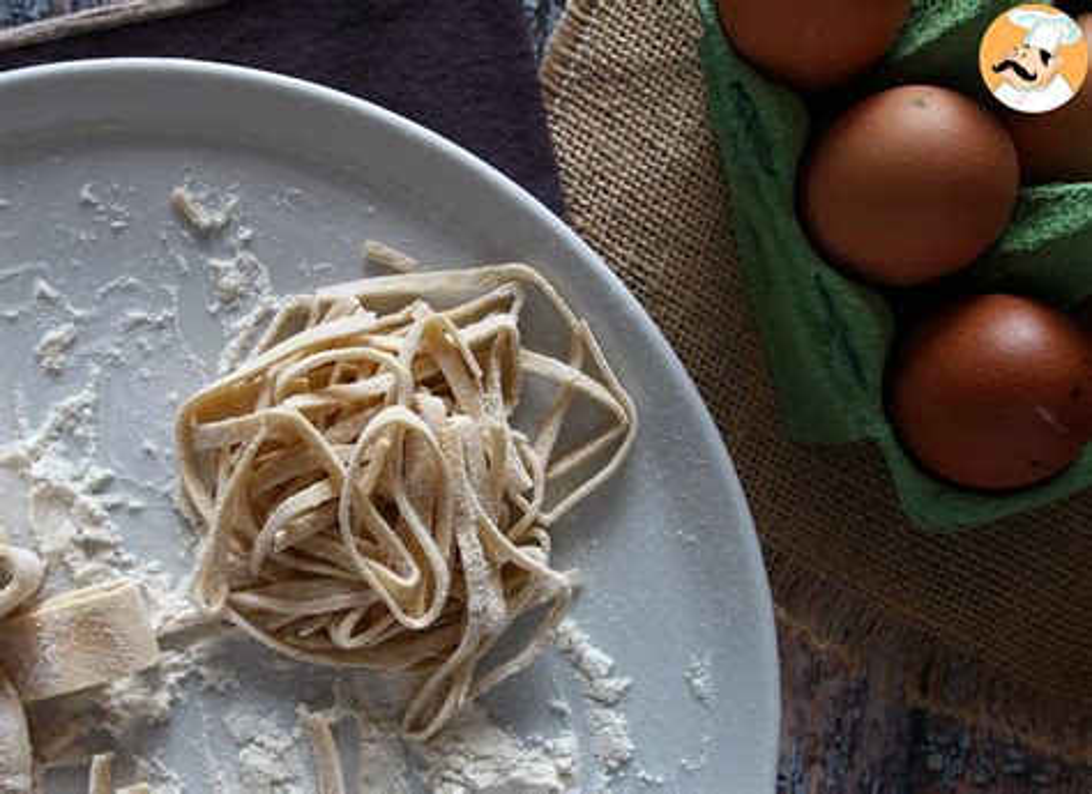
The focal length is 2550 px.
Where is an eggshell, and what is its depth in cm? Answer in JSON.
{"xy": [911, 185], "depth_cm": 51.1}
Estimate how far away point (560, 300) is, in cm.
55.1
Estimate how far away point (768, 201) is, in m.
0.53
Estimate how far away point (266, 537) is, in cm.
53.9
